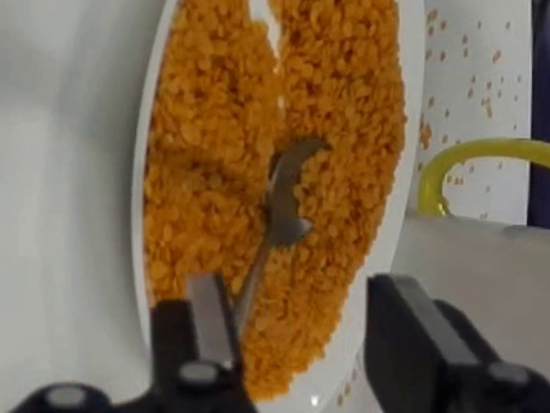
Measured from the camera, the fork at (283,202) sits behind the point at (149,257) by 0.05m.
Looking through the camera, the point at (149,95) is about 0.19m away.
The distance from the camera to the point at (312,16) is 0.27m.
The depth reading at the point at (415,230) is 0.38m.
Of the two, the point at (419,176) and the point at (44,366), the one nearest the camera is the point at (44,366).
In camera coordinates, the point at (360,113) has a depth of 0.30m.
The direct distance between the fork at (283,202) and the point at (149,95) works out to 0.09m.
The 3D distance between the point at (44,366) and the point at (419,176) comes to 0.26m.
